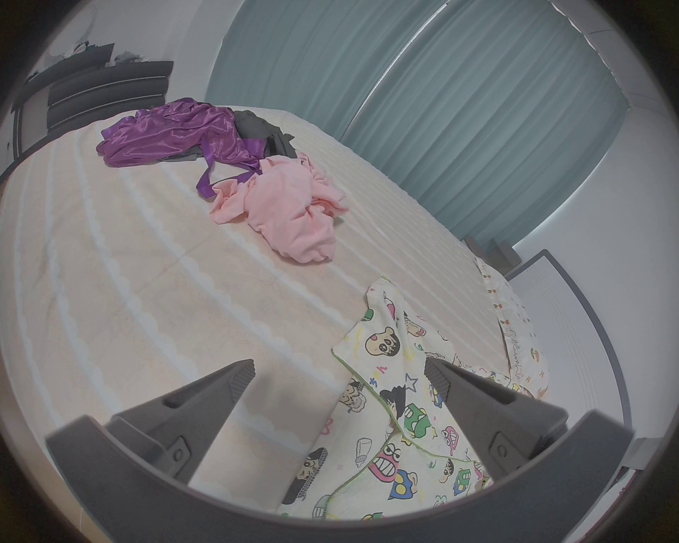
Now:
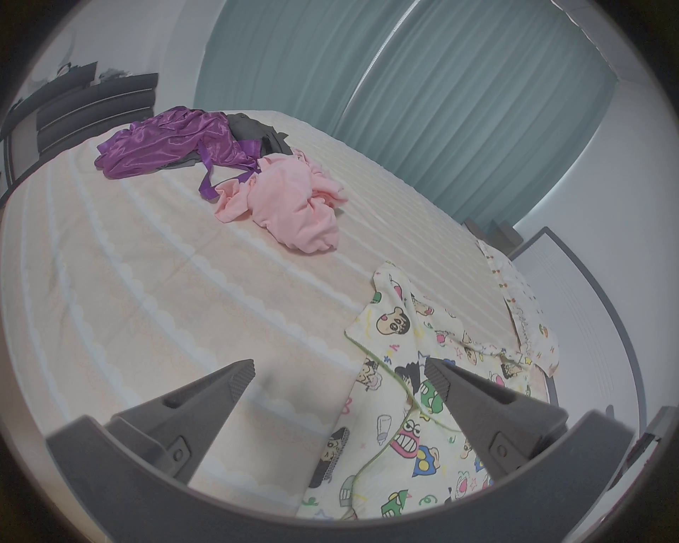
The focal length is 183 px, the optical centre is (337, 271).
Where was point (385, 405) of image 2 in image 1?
[367, 428]
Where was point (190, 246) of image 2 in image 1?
[180, 246]
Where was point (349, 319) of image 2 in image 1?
[337, 336]
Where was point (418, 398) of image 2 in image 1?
[401, 422]
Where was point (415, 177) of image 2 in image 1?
[418, 190]
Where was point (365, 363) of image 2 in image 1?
[350, 383]
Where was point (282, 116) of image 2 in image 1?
[291, 117]
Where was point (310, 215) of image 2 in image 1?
[307, 224]
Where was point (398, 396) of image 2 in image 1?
[380, 420]
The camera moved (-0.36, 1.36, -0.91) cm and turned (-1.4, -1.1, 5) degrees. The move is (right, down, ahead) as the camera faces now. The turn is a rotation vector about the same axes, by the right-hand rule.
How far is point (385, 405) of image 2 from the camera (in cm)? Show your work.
Same point in image 1: (367, 428)
Lens distortion: too large to triangulate
Depth ≈ 17.6 cm
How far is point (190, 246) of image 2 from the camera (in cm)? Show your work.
Same point in image 1: (180, 246)
Lens distortion: too large to triangulate
Depth ≈ 19.3 cm
